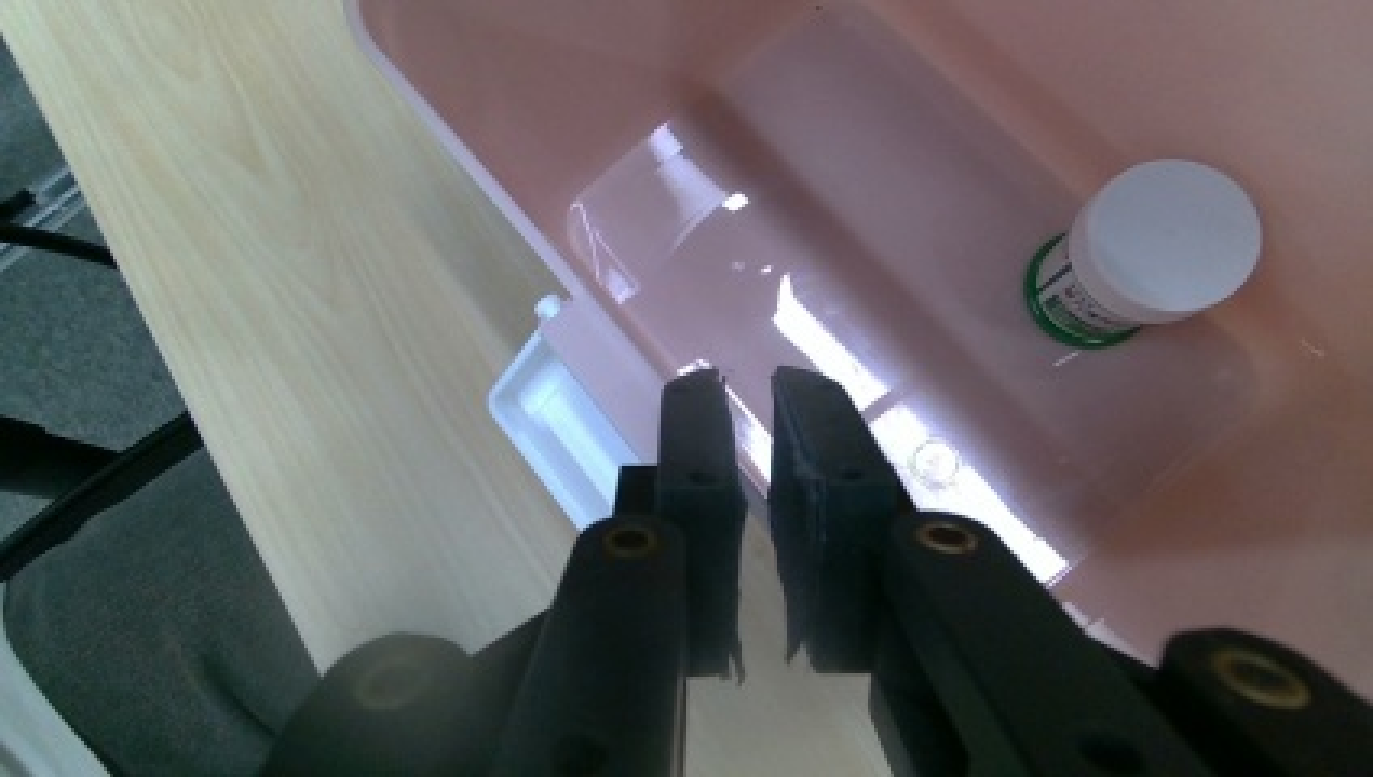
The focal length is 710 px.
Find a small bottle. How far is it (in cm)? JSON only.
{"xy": [1157, 254], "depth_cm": 17.6}
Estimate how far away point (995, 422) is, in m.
0.23
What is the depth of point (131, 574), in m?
0.33
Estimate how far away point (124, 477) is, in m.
0.44
